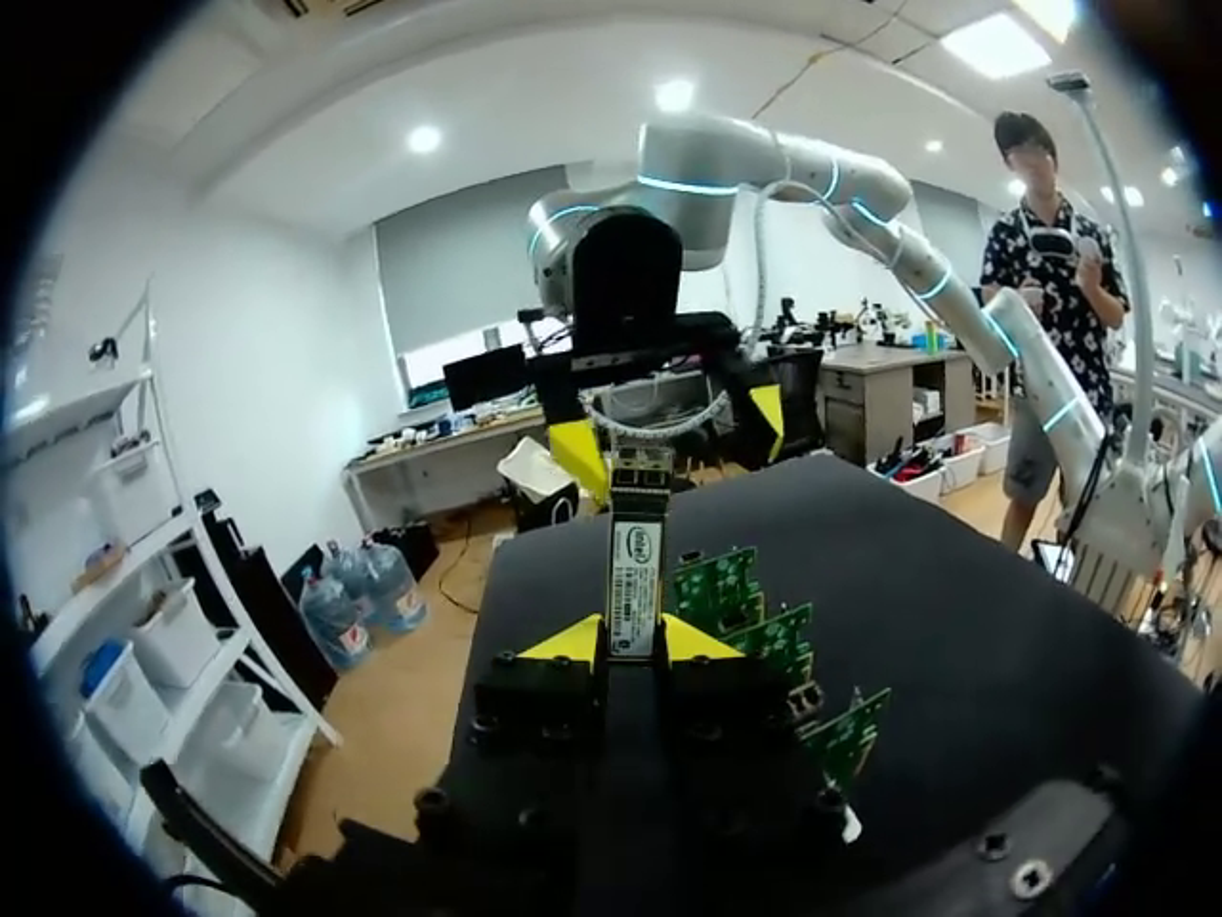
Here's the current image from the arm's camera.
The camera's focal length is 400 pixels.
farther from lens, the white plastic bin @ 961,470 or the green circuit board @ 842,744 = The white plastic bin
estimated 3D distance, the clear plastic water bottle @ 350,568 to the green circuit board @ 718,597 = 199.3 centimeters
